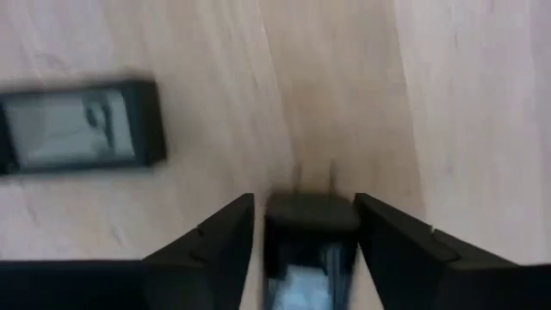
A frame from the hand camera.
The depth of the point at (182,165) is 4.5 inches.
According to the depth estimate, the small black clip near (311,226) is 3.4 inches from the camera.
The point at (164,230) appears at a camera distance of 4.7 inches.
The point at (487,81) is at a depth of 4.0 inches.
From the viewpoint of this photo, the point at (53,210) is 4.7 inches away.
